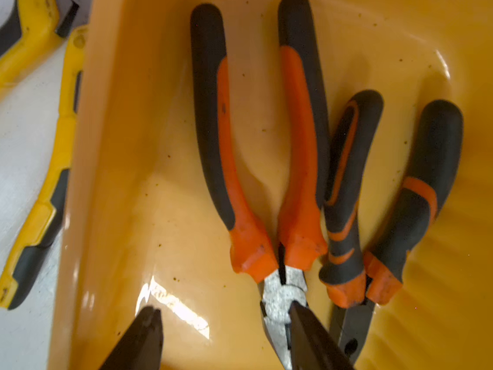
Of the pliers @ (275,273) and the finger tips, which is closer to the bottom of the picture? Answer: The finger tips are closer to the bottom edge than the pliers @ (275,273).
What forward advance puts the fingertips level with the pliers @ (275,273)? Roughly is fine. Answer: Still 4 centimeters.
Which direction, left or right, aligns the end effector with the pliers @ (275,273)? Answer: Going by the photo, right.
